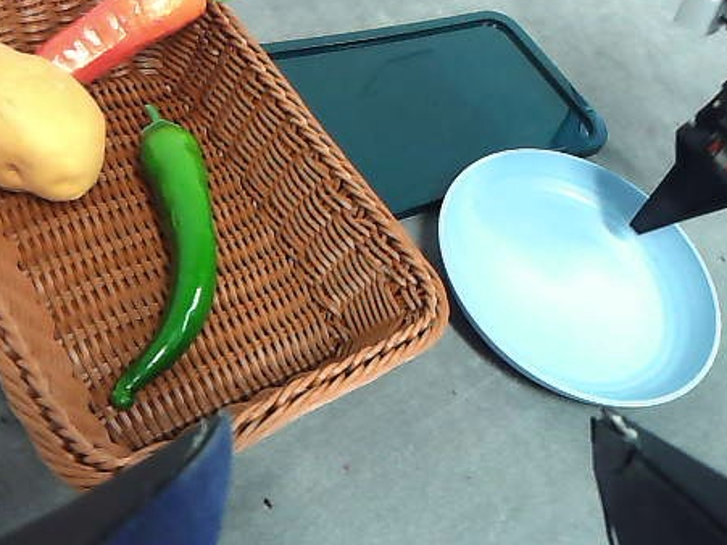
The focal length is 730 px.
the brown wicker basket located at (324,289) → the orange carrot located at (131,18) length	185 mm
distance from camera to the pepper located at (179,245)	382 mm
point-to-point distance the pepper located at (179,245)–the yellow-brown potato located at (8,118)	95 mm
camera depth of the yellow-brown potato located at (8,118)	357 mm
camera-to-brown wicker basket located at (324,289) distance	412 mm
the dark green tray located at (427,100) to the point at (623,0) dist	311 mm
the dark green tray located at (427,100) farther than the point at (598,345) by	91 mm
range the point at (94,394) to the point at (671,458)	301 mm
